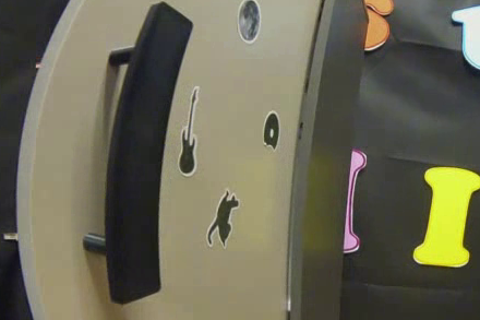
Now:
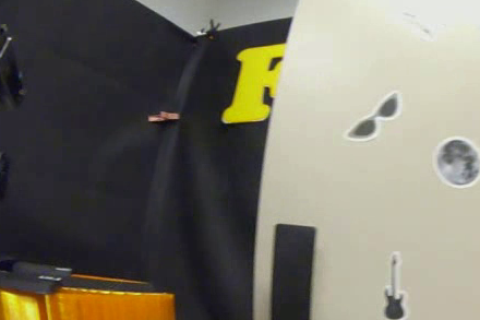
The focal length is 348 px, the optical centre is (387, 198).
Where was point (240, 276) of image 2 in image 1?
hidden
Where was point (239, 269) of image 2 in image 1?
hidden
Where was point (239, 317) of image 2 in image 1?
hidden
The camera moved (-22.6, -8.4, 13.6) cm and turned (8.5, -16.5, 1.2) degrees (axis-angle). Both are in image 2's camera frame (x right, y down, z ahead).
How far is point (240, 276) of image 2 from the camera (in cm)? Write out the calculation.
Same point in image 1: hidden, so can't triangulate
Depth ≈ 88.8 cm
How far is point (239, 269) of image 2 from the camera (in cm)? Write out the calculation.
Same point in image 1: hidden, so can't triangulate
Depth ≈ 89.0 cm
